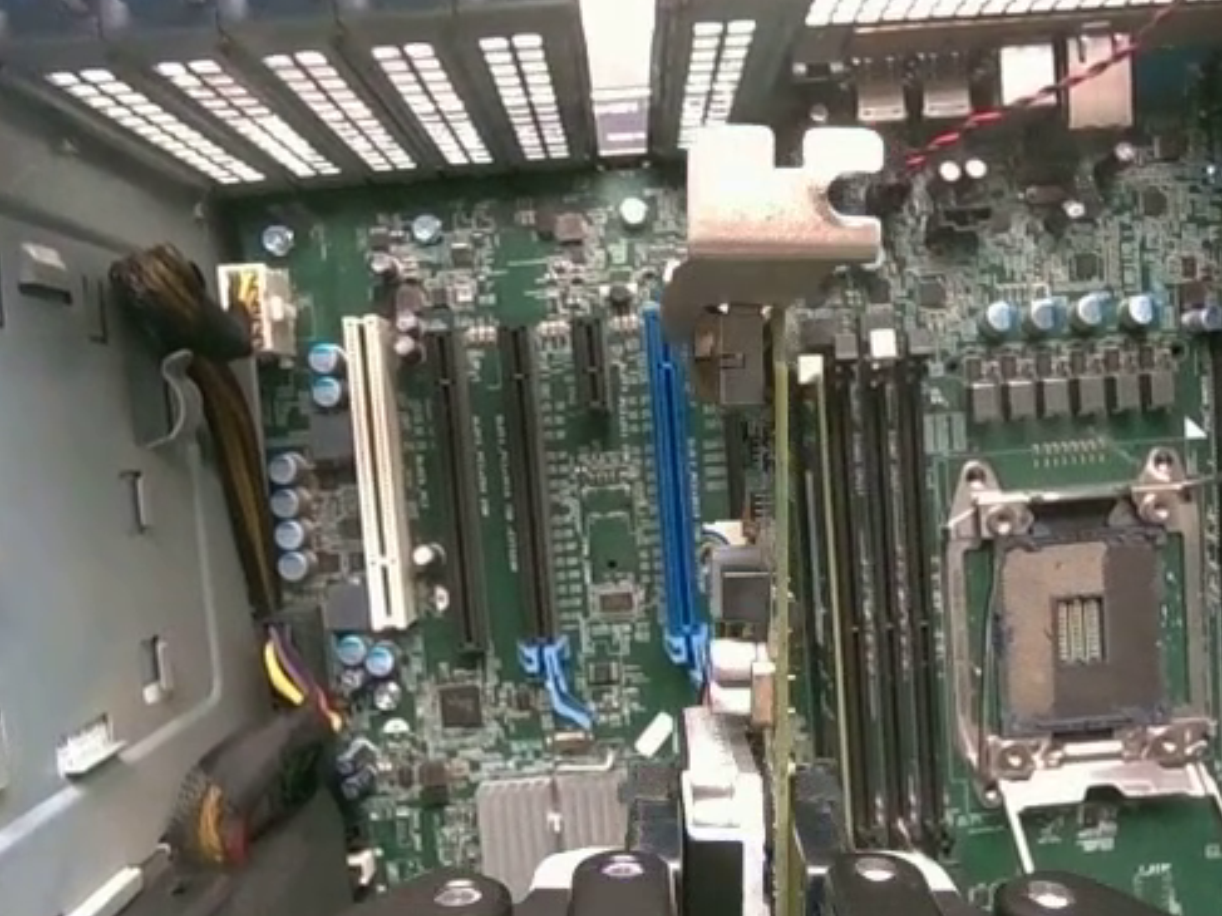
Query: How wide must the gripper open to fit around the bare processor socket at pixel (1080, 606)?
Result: approx. 73 millimetres
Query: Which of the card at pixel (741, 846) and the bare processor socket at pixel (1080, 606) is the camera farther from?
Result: the bare processor socket
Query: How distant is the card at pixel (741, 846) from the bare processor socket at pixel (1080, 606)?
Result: approx. 200 millimetres
